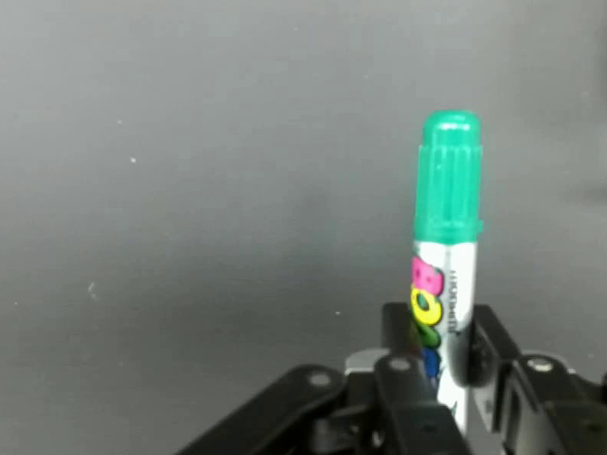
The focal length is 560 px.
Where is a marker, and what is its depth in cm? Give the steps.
Pixel: (450, 151)
Endpoints: (412, 269), (475, 272)
Size in the image = √((475 - 412)² + (272 - 269)²) = 63 px
Real size ≈ 1.7 cm
Distance = focal length · real size / size in the image = 560 · 1.7 / 63 = 15.1 cm
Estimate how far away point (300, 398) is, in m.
0.11
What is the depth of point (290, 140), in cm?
24.2
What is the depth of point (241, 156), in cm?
24.3
